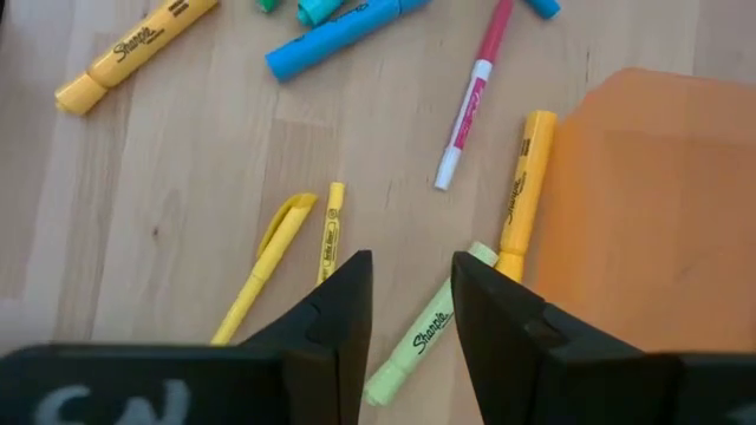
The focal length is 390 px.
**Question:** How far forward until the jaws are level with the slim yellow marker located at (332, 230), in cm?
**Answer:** about 13 cm

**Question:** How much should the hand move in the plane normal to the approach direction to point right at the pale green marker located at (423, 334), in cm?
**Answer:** right: 2 cm; down: 10 cm

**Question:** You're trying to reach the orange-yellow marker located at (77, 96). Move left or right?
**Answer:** left

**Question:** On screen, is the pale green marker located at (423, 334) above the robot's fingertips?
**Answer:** no

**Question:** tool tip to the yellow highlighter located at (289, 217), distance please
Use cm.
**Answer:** about 15 cm

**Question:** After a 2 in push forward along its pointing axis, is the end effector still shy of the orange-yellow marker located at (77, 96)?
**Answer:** yes

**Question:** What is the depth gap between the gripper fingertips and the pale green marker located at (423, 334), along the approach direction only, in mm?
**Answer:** about 100 mm

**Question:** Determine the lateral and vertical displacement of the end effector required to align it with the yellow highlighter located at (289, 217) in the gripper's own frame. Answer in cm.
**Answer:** left: 7 cm; down: 3 cm

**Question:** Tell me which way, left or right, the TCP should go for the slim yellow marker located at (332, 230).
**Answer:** left

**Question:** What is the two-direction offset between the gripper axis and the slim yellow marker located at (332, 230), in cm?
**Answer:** left: 4 cm; down: 4 cm

